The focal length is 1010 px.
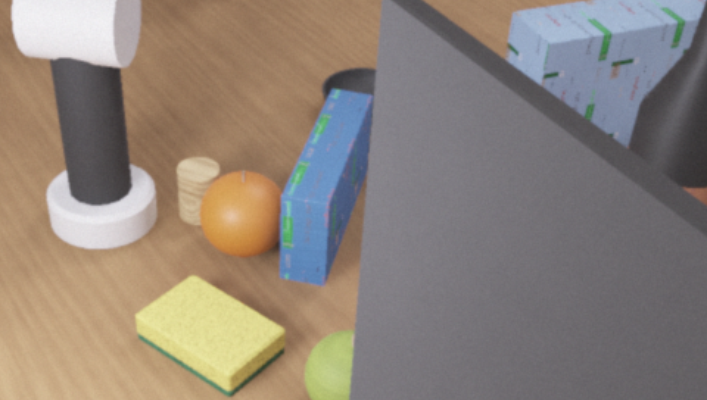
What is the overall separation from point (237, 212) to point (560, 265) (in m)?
0.584

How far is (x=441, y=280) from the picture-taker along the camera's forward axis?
0.304 metres

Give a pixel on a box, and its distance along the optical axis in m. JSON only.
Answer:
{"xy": [324, 187], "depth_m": 0.803}

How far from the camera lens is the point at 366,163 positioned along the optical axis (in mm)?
953

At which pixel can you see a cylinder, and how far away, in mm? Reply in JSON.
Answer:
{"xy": [195, 186], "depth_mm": 867}

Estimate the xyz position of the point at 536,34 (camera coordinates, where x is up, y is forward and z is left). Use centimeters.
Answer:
(14.5, 89.5, -16.1)

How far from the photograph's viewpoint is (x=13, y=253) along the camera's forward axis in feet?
2.781

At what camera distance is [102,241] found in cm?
84.9

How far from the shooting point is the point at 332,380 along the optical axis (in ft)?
2.255

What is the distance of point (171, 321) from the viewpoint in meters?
0.757

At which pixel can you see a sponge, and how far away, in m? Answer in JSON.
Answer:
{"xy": [211, 334], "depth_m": 0.749}

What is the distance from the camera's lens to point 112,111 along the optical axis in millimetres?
806

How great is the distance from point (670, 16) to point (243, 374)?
0.515 metres

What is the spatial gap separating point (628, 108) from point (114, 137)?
1.570 ft

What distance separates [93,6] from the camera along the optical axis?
74.0 centimetres

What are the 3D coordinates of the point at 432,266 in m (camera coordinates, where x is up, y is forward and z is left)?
(-0.020, 0.306, -0.024)
